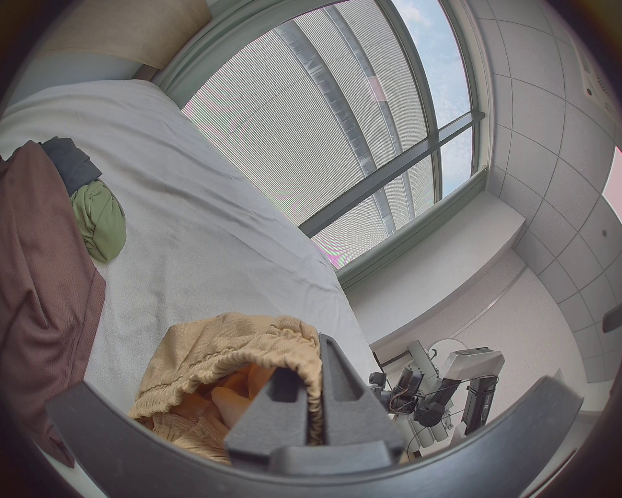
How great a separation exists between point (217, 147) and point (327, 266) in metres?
1.243

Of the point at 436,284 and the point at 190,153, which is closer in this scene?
the point at 190,153

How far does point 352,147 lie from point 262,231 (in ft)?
3.458

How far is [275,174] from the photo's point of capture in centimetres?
119.3

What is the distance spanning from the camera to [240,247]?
50.4cm

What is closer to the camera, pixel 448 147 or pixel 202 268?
pixel 202 268

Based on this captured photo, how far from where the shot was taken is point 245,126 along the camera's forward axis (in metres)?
0.895

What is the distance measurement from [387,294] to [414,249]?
69.6cm

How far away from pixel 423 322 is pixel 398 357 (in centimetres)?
62.9

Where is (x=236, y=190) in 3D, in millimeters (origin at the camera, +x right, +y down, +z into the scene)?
(-350, -273, 721)

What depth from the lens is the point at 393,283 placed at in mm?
1912

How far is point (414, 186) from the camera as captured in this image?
1.536 m

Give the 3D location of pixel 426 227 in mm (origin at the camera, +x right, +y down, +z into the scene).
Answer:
(1447, -270, 1829)

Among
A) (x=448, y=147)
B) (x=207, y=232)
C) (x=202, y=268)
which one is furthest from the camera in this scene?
(x=448, y=147)

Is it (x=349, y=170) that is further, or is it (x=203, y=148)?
(x=349, y=170)

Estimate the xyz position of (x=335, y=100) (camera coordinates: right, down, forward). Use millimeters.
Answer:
(172, -1044, 927)

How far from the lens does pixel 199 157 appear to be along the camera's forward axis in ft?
1.851

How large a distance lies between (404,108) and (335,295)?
1.653 meters

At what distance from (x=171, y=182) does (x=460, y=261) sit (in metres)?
2.526

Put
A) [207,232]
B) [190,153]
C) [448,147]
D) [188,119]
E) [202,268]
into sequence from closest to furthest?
[202,268], [207,232], [190,153], [188,119], [448,147]

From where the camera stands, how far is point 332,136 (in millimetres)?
1115

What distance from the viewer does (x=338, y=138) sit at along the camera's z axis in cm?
113.8

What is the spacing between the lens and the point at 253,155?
104.1cm
